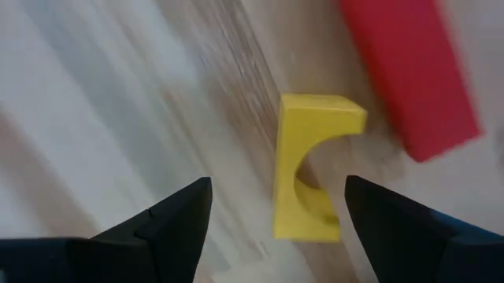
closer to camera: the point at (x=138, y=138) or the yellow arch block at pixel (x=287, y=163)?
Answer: the yellow arch block at pixel (x=287, y=163)
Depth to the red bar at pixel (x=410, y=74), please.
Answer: ~0.100 meters
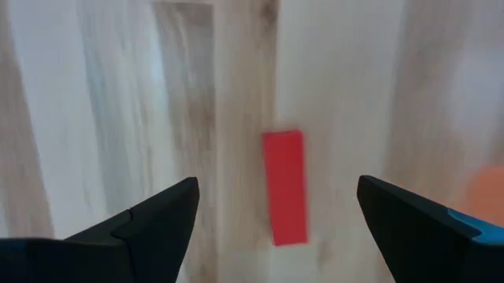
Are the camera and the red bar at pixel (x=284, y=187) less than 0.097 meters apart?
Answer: nope
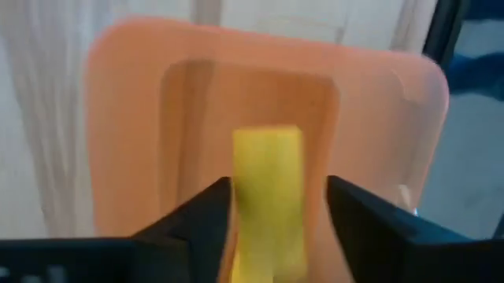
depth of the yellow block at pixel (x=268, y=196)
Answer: ~0.096 meters
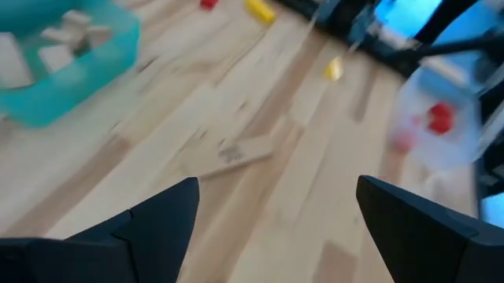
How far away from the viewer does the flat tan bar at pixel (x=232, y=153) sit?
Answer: ~0.333 meters
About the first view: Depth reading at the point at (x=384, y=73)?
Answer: ~0.101 meters
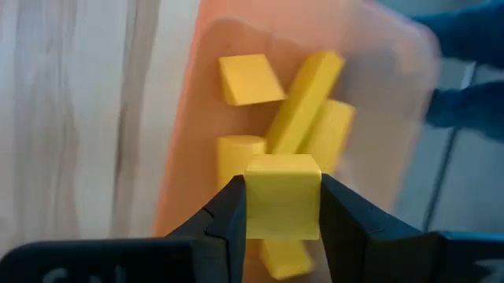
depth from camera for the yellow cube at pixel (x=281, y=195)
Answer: ~0.094 meters
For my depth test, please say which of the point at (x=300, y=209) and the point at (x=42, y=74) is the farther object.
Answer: the point at (x=42, y=74)
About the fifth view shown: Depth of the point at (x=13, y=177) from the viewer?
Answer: ~0.143 meters
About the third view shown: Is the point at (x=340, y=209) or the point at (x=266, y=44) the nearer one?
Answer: the point at (x=340, y=209)
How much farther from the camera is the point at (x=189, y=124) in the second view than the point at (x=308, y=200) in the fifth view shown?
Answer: 0.094 meters
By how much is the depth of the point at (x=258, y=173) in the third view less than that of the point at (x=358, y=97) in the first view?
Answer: 0.022 meters
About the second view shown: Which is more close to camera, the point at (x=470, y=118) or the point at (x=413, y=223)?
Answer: the point at (x=413, y=223)
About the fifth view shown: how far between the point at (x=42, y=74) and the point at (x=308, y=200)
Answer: ~0.154 meters
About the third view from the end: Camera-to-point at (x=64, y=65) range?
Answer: ~0.134 meters
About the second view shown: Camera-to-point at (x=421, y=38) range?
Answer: ~0.180 meters
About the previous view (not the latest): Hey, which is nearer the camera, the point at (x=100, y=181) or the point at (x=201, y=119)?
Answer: the point at (x=100, y=181)
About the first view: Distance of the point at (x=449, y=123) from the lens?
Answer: ~0.105 meters
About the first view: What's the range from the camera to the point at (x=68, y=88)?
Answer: ~0.123 meters
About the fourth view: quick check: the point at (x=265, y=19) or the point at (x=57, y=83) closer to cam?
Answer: the point at (x=57, y=83)
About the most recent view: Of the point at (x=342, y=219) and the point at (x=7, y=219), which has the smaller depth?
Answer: the point at (x=342, y=219)
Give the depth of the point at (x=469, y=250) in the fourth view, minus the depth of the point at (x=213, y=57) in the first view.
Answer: -0.058 meters
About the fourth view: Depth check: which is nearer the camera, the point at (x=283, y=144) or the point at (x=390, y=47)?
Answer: the point at (x=283, y=144)
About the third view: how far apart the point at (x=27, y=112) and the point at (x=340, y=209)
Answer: ~0.166 meters
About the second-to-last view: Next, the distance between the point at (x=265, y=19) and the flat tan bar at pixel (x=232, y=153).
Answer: ~0.346 meters
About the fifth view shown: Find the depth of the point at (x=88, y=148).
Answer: ~0.152 meters
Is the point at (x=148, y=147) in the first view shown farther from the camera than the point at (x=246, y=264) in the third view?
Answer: yep
